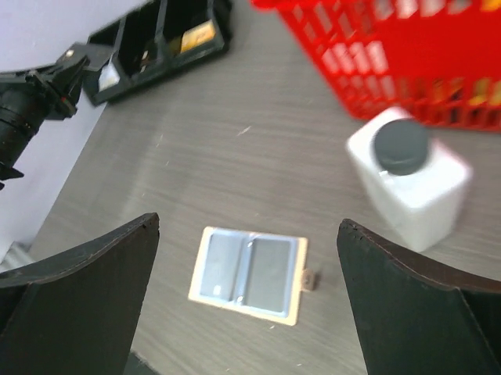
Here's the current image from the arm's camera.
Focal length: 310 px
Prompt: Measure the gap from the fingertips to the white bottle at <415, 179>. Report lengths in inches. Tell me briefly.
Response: The gap from the gripper tips to the white bottle at <415, 179> is around 4.5 in.

